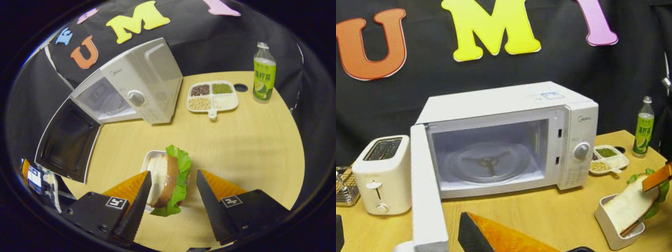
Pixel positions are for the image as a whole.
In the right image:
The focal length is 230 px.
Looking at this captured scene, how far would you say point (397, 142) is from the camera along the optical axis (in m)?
0.547

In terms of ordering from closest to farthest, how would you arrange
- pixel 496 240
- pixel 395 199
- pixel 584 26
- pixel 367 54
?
pixel 496 240 → pixel 395 199 → pixel 367 54 → pixel 584 26

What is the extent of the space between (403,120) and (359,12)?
0.522 m

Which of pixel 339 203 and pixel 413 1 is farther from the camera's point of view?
pixel 413 1

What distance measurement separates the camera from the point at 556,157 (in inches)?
21.60

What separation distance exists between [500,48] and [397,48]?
390 mm

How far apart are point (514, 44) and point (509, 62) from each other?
8.4 centimetres

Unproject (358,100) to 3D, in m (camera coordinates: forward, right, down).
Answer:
(0.727, -0.535, -0.111)

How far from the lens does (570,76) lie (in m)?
0.930

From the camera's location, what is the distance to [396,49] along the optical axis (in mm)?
731

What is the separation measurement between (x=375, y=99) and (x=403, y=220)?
53.6 centimetres

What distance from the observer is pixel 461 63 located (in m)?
0.819

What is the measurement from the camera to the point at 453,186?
0.546m

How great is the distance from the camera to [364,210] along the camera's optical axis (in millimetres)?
475

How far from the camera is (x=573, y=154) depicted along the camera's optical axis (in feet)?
1.697

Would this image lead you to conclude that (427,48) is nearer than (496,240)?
No

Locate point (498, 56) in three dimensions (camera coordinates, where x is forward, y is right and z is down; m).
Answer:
(0.849, -0.007, -0.294)
